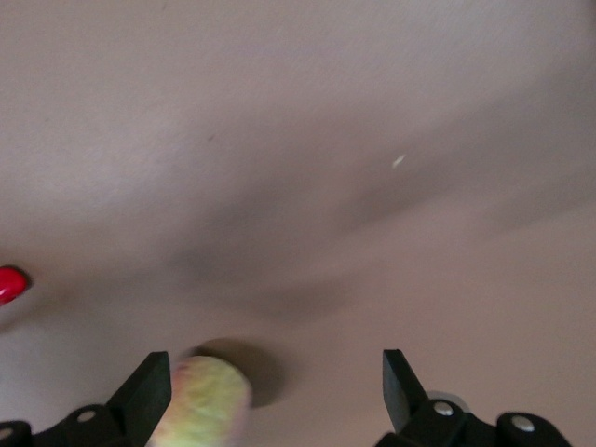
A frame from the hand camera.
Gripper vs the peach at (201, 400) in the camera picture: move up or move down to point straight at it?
down

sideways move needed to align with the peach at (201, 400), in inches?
left: 2.4

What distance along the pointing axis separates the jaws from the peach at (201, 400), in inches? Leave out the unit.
3.5

